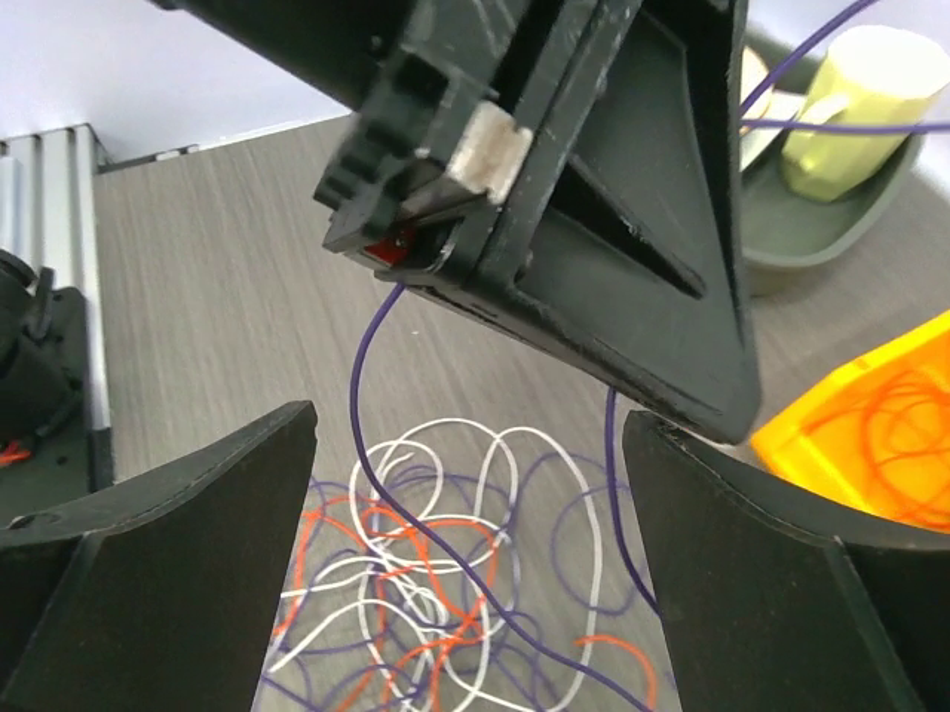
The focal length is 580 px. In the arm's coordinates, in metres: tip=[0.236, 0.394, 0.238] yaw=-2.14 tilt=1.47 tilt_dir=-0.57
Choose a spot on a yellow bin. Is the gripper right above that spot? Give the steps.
Yellow bin: pixel (863, 441)
Going straight down, the gripper lands at: (466, 425)
Error right in the picture ≈ 0.257 m
Error up in the picture ≈ 0.101 m, ignoring height (the point only appears below the landing spot because of the viewpoint)
Picture right, in the arm's axes = (cos(yaw), sin(yaw)) = (cos(-2.14), sin(-2.14)) = (-0.539, -0.842)
Picture up, in the arm's axes = (-sin(yaw), cos(yaw)) = (0.842, -0.539)
Move = error right × picture right + error up × picture up = 0.257 × (-0.539, -0.842) + 0.101 × (0.842, -0.539) = (-0.053, -0.271) m
Goal = tip + move = (0.236, 0.394) + (-0.053, -0.271) = (0.183, 0.123) m
Length of the move = √((-0.053)² + (-0.271)²) = 0.276 m
Lined up (within 0.02 m)? 0.276 ≥ 0.02, so no
